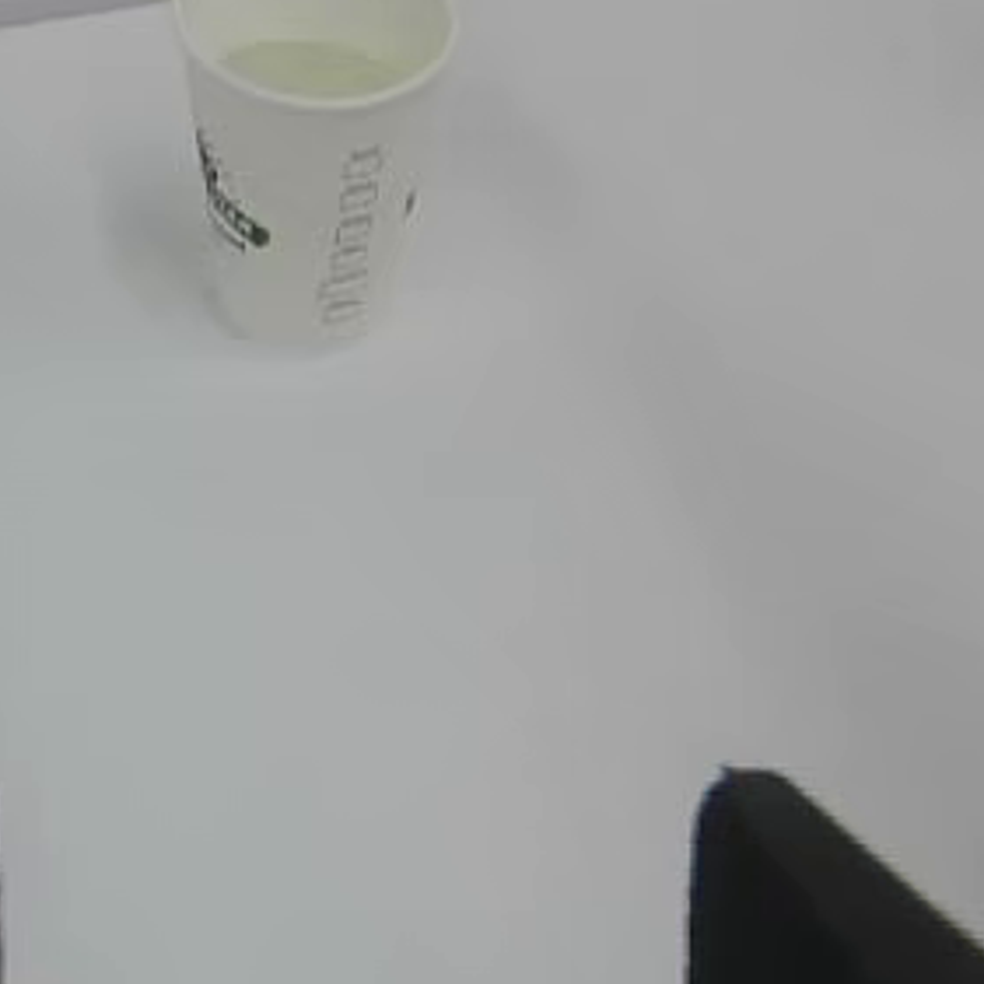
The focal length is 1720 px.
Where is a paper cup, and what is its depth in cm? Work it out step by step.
Pixel: (316, 26)
Edges: (197, 133), (428, 133)
Apparent size = 428 - 197 = 231 px
Real size: about 6.9 cm
Depth = focal length * real size / apparent size = 1720 * 6.9 / 231 = 51.4 cm
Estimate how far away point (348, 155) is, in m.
0.49
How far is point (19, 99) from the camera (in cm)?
66.4
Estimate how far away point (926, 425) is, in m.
0.56
